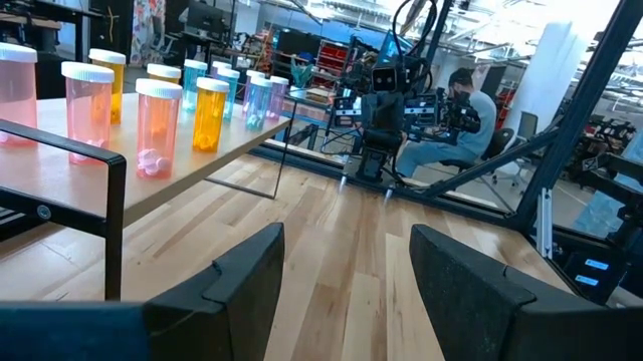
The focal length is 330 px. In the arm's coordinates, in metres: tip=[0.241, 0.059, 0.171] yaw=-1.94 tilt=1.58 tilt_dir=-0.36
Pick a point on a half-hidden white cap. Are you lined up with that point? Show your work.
Half-hidden white cap: pixel (155, 88)
Spot straight below the gripper: below the picture
Offset right in the picture ≈ -0.120 m
Offset up in the picture ≈ 0.106 m
Picture right, in the arm's axes = (cos(yaw), sin(yaw)) = (cos(-1.94), sin(-1.94)) = (-0.361, -0.933)
Picture up, in the arm's axes = (-sin(yaw), cos(yaw)) = (0.933, -0.361)
Move = offset right × picture right + offset up × picture up = -0.120 × (-0.361, -0.933) + 0.106 × (0.933, -0.361) = (0.142, 0.074) m
Target = tip + move = (0.241, 0.059) + (0.142, 0.074) = (0.383, 0.133) m
Length of the move = √(0.142² + 0.074²) = 0.160 m
Lined up (within 0.02 m)? 0.160 ≥ 0.02, so no
